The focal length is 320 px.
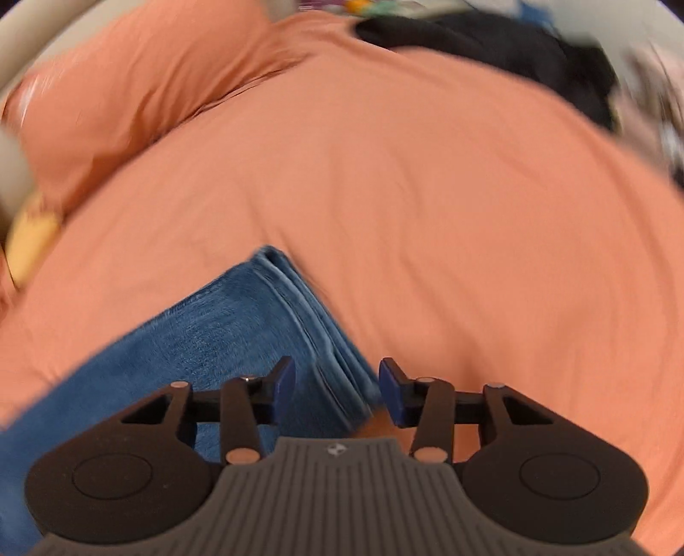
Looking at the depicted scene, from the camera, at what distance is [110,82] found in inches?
14.91

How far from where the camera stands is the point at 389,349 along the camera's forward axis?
219 mm

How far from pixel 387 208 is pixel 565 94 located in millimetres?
614

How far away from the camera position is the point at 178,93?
452mm

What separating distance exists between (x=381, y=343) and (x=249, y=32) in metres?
0.61

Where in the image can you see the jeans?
[222,324]

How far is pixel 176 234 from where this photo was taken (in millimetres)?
326

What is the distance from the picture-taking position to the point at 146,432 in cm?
5.8

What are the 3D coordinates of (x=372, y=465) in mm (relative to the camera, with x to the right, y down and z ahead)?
(6, 33, 53)

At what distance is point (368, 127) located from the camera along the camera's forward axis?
33.5 cm

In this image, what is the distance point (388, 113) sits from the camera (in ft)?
1.11

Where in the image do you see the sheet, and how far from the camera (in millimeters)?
(427,213), 265 millimeters

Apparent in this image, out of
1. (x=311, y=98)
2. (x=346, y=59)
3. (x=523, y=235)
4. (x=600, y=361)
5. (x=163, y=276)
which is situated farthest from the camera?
(x=346, y=59)

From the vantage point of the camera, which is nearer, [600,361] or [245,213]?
[600,361]

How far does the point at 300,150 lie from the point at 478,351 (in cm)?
28.4

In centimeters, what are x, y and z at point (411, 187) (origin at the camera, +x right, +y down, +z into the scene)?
(6.7, -9.5, 28.1)

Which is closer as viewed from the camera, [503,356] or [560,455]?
[560,455]

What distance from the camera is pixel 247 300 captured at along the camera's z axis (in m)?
0.24

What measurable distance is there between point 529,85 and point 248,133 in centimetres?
41.6
